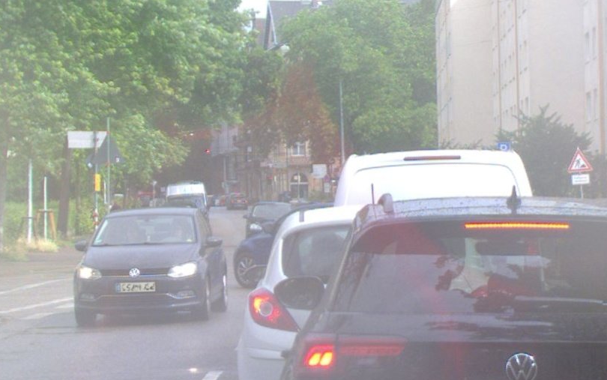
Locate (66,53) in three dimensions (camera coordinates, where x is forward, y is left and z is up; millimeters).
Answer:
(65336, 6005, 3421)

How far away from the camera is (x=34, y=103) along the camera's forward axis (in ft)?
213

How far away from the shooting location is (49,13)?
219ft

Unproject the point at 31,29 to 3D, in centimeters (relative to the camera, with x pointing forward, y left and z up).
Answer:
(6592, 693, 407)

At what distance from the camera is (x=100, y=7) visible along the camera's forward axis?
65298 mm

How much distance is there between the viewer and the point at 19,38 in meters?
65.5

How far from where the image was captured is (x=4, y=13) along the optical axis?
66.2 meters

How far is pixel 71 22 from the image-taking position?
65862 millimetres

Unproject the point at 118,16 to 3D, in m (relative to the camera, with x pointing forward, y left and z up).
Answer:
(67.16, 4.79, 4.49)

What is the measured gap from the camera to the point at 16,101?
6448cm

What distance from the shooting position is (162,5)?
68947mm

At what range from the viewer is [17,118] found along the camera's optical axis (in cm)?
6556
